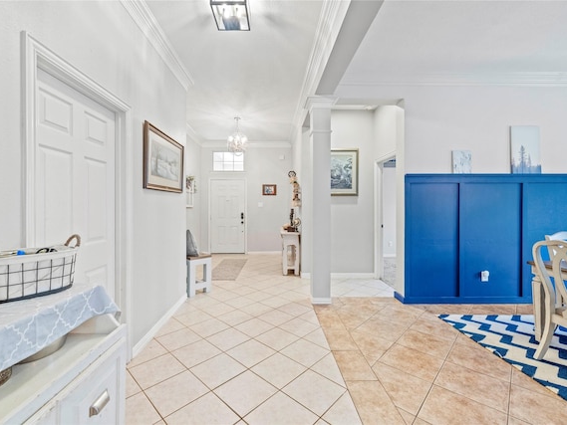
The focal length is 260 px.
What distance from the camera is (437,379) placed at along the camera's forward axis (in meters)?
1.73

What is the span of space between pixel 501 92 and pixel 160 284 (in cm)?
442

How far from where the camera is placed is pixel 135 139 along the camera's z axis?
6.47 feet

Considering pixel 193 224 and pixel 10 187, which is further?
pixel 193 224

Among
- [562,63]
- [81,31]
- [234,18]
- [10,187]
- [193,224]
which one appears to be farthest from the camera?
[193,224]

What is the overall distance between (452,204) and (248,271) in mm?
3263

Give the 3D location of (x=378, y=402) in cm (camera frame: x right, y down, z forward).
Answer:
(55, 111, 152)

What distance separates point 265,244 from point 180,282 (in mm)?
3613

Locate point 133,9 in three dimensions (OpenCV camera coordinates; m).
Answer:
(-1.12, -1.51, 1.86)

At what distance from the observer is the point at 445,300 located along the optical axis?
311cm

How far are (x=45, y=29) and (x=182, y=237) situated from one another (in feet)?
7.29

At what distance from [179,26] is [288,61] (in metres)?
1.12

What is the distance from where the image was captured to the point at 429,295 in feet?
10.2

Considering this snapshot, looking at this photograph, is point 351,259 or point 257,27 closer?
point 257,27

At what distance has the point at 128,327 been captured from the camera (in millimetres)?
1829

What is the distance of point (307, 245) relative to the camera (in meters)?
4.20

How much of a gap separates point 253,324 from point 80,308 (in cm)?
184

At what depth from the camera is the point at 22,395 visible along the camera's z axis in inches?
24.0

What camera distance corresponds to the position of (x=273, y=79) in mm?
3167

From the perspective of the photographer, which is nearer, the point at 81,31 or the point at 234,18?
the point at 81,31

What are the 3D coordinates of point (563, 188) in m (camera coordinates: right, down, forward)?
(3.29, -0.28, 3.14)

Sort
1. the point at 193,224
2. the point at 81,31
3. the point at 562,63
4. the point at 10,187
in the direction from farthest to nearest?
the point at 193,224, the point at 562,63, the point at 81,31, the point at 10,187

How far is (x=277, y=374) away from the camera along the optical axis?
68.0 inches
